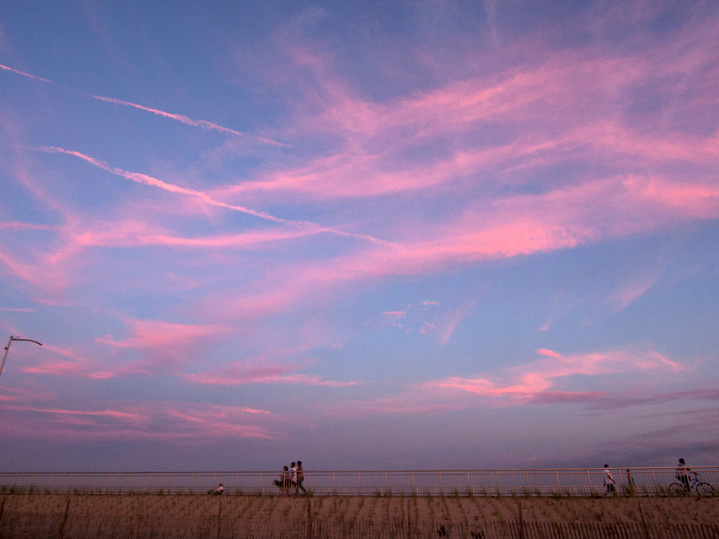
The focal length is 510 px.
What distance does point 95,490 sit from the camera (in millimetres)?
41622

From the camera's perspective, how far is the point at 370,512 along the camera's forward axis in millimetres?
30950

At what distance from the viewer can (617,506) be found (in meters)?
29.3

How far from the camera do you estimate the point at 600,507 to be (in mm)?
29307

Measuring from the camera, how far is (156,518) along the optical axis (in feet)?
85.9

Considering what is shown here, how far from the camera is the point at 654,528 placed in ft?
70.3

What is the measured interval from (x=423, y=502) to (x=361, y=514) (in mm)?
4191

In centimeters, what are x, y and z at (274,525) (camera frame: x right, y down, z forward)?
(-493, 1482, 2931)

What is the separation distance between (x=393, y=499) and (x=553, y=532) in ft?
42.8

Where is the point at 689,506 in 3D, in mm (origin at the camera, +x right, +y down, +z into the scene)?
(18051, 13119, 28773)

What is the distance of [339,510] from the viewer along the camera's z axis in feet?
104

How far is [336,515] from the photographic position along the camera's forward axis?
3066cm

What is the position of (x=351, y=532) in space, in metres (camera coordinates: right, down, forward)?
(-0.40, 12.06, 23.33)

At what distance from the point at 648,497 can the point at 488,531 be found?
39.6 ft

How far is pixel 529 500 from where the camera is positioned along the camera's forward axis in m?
31.2

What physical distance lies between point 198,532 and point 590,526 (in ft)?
58.5
